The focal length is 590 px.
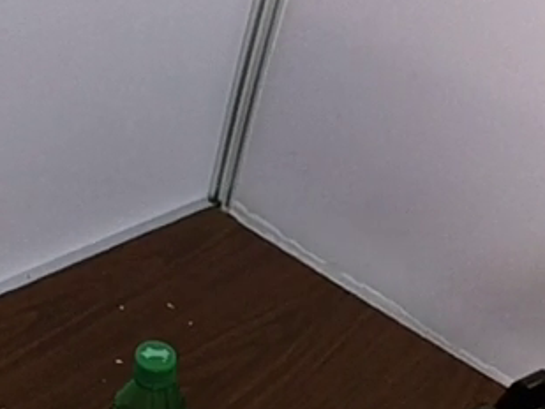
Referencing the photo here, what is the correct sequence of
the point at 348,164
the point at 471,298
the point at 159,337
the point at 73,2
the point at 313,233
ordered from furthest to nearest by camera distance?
the point at 313,233
the point at 348,164
the point at 471,298
the point at 159,337
the point at 73,2

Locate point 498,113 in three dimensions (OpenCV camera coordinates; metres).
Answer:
(0.272, -0.113, 0.679)

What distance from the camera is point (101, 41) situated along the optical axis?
2.094ft

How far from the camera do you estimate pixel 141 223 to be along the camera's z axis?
0.836 m

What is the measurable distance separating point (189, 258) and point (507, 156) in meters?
0.429

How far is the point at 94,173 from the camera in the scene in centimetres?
72.4

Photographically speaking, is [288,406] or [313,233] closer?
[288,406]

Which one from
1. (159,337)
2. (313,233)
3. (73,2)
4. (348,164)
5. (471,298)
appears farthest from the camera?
(313,233)

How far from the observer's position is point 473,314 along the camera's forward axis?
764mm

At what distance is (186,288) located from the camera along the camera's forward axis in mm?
726

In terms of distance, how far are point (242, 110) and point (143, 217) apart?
0.222 m

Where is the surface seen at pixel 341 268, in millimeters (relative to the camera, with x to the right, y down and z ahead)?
(102, 96, 877)

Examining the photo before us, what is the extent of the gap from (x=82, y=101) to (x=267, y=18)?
1.029 feet

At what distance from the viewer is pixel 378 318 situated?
75.8 centimetres

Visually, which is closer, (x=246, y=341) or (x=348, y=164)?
(x=246, y=341)

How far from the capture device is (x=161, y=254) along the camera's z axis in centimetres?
77.6

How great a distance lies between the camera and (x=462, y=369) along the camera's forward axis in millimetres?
704

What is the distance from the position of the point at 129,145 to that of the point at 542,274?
1.815 ft

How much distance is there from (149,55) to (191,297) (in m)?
0.300

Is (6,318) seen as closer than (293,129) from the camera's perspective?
Yes

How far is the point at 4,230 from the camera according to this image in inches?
25.09

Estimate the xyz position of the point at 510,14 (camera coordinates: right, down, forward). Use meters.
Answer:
(0.276, -0.228, 0.638)

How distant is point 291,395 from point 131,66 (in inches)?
16.72
